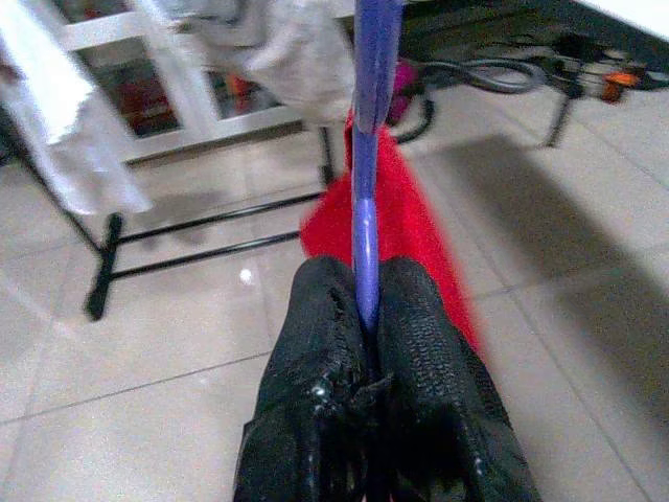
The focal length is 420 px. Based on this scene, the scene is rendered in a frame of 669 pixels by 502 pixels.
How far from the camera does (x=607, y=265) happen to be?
3.043ft

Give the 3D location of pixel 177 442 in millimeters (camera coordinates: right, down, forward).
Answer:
(-298, 370, 791)

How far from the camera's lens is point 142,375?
884mm

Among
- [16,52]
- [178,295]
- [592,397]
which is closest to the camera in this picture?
[16,52]

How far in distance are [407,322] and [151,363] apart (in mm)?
958

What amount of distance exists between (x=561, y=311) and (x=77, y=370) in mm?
1036

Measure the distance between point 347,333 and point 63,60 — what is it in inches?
30.37

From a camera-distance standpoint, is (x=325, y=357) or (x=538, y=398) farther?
(x=538, y=398)

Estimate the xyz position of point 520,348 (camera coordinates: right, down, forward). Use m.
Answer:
(0.368, 0.206, 0.845)

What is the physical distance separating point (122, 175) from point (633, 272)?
42.49 inches

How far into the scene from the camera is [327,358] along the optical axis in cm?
6.0

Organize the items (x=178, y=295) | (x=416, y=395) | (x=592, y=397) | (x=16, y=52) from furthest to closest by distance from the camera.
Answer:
(x=178, y=295)
(x=592, y=397)
(x=16, y=52)
(x=416, y=395)

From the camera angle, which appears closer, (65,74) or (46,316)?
(65,74)

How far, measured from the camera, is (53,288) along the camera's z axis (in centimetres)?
109.2

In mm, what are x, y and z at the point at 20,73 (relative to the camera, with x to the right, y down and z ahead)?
(-489, -266, 655)

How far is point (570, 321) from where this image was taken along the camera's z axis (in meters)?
0.864

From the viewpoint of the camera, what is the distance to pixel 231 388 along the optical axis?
849 millimetres

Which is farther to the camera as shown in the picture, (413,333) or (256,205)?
(256,205)

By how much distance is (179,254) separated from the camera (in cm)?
110.3

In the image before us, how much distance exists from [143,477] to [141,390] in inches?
6.65

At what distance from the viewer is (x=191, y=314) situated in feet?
3.179

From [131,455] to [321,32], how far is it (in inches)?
32.38

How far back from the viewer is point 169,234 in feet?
3.809
